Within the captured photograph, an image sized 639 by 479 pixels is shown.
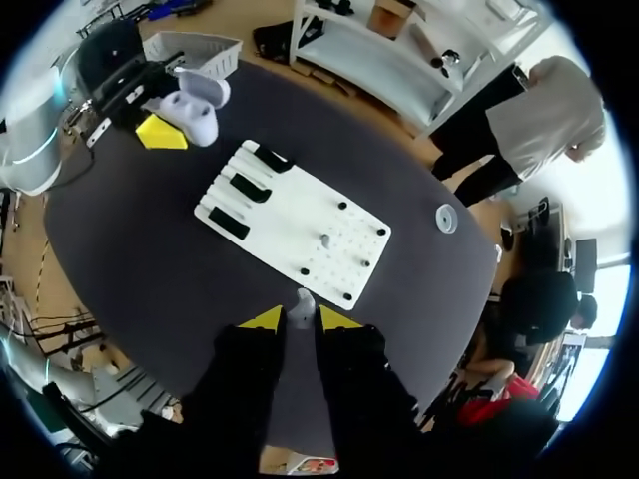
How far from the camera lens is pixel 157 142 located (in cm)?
11.8

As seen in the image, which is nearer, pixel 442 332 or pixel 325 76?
pixel 442 332

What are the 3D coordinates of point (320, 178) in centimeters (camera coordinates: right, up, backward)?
(2.3, 9.2, -34.7)

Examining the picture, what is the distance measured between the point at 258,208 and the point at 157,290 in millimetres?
224

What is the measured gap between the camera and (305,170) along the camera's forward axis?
34.4 cm

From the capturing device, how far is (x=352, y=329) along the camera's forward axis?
8.6 cm

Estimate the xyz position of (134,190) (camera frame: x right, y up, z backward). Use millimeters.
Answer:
(-321, 79, -289)

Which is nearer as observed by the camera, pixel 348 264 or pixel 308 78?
pixel 348 264

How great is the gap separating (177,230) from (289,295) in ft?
0.688

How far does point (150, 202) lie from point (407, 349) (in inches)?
21.67

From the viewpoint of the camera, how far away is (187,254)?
0.968ft

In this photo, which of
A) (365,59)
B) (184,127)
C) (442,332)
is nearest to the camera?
(184,127)

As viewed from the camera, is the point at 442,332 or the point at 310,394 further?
the point at 442,332

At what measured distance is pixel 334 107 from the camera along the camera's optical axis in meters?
0.375

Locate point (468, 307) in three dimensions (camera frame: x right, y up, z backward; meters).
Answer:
(0.385, -0.179, -0.370)

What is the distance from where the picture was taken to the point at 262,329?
0.086 meters

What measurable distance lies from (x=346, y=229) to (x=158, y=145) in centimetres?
28.6

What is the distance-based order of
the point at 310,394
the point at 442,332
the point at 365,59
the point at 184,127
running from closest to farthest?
the point at 184,127 < the point at 310,394 < the point at 442,332 < the point at 365,59

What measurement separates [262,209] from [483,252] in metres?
0.535

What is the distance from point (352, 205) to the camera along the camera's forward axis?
0.344m

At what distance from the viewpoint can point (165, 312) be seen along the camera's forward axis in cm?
27.4

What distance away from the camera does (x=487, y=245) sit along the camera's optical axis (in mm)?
405

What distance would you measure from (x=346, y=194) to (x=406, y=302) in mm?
227
